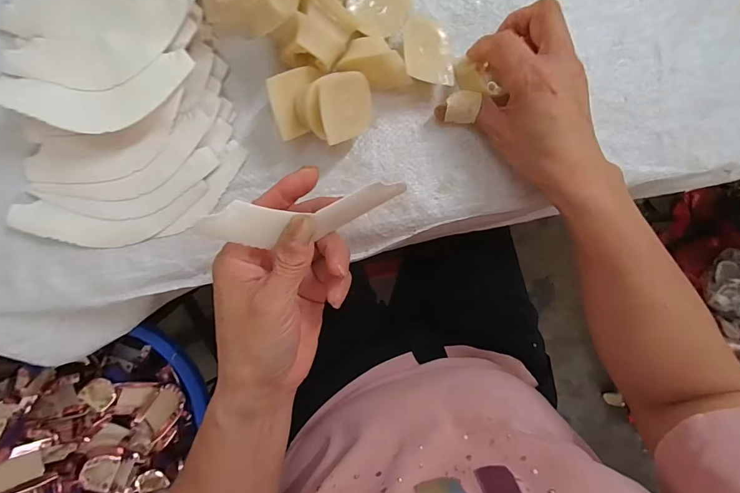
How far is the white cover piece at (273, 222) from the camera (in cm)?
21.6
